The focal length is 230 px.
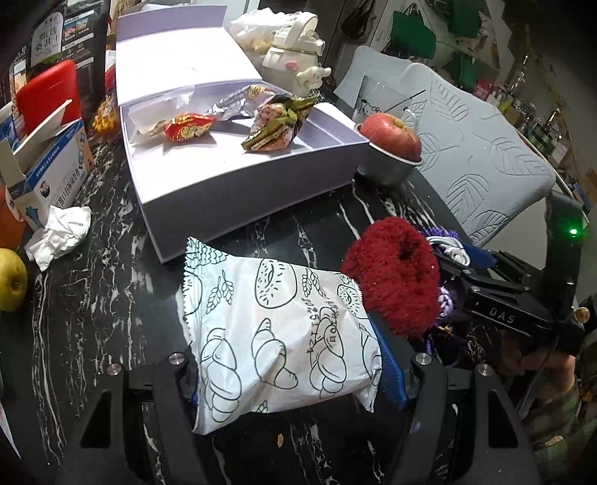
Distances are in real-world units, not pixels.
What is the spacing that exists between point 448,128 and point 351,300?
507 mm

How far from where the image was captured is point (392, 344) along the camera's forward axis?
0.279ft

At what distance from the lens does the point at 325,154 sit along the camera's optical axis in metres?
0.182

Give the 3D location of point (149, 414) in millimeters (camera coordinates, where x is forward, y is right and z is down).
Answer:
(89, -88, 96)

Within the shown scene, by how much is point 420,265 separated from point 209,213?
0.508 feet

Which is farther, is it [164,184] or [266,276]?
[164,184]

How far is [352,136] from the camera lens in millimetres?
227

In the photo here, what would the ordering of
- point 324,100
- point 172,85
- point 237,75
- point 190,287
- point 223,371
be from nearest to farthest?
point 223,371 < point 190,287 < point 172,85 < point 237,75 < point 324,100

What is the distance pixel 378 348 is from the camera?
8.9cm

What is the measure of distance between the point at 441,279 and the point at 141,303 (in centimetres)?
22.8

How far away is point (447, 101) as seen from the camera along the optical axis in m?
0.361

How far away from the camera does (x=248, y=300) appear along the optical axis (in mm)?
83

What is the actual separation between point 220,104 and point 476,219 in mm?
475

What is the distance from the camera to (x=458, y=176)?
14.44 inches

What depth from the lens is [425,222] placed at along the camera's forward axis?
0.833 ft

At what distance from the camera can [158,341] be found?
0.386 ft

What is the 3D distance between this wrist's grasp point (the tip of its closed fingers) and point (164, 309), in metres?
0.088

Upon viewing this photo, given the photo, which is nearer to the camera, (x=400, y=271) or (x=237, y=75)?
(x=400, y=271)

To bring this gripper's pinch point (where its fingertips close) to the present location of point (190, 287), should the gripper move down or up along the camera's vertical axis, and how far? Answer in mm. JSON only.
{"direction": "up", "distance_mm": 20}

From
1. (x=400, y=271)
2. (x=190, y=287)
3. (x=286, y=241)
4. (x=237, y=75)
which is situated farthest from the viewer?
(x=237, y=75)

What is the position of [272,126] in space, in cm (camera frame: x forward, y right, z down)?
(22.1, -2.6, -13.7)

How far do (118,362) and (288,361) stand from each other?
4.69 inches

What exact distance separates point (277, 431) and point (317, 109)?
0.316 meters

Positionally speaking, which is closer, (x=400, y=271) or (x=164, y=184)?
(x=400, y=271)

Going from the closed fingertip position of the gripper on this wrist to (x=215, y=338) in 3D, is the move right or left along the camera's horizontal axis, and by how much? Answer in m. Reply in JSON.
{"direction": "left", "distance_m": 0.028}

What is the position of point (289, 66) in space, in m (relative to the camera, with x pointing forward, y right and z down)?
(0.278, -0.013, -0.298)

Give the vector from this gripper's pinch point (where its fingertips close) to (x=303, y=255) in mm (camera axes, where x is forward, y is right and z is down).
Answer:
(51, 5, -33)
